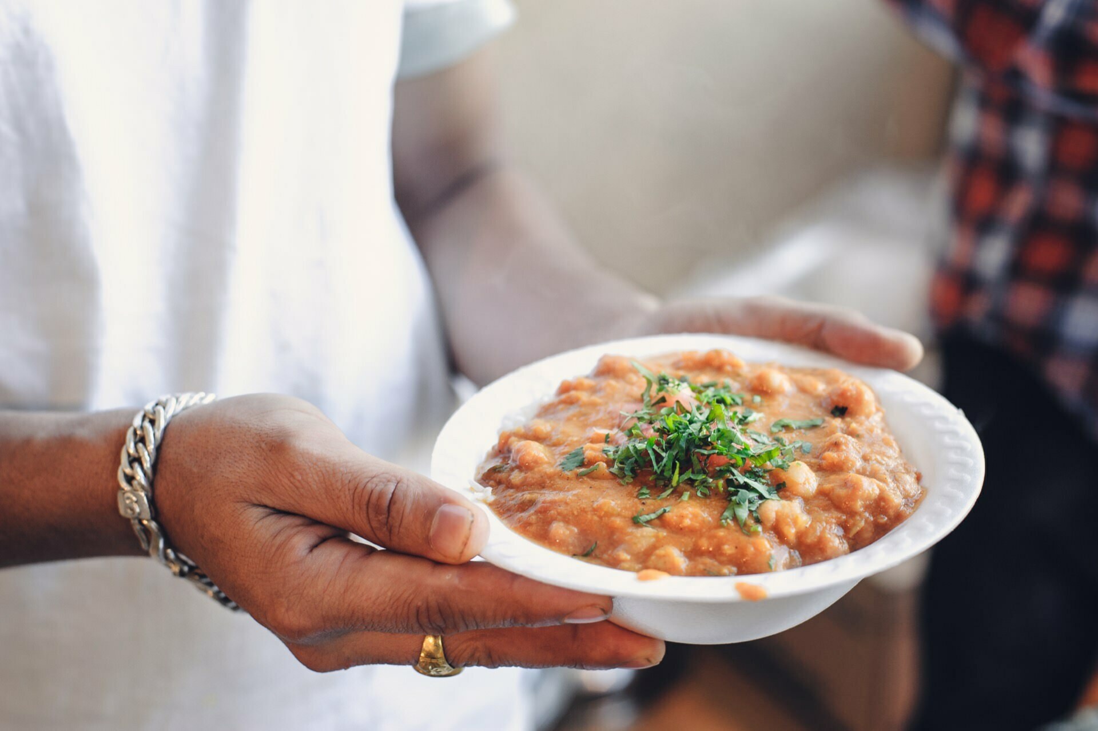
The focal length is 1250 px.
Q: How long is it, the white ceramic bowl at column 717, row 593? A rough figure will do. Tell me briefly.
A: around 0.17 m
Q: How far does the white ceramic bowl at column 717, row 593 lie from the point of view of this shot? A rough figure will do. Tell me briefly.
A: Depth: 0.37 m.
